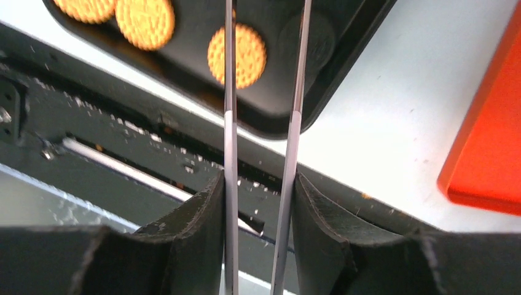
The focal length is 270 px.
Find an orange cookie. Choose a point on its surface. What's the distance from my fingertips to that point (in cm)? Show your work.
Where the fingertips would meet: pixel (259, 177), depth ≈ 14.9 cm
Orange cookie: pixel (145, 18), depth ≈ 20.9 cm
Ahead = object depth - fingertip depth = 20.9 - 14.9 = 6.0 cm
Right of the fingertips ≈ -9.2 cm
Down from the fingertips ≈ -12.0 cm
Total distance = √(ahead² + right² + down²) = √(6.0² + (-9.2)² + (-12.0)²) = 16.3 cm
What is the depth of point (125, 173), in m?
0.282
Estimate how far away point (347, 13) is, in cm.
20.1
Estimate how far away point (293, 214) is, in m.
0.124
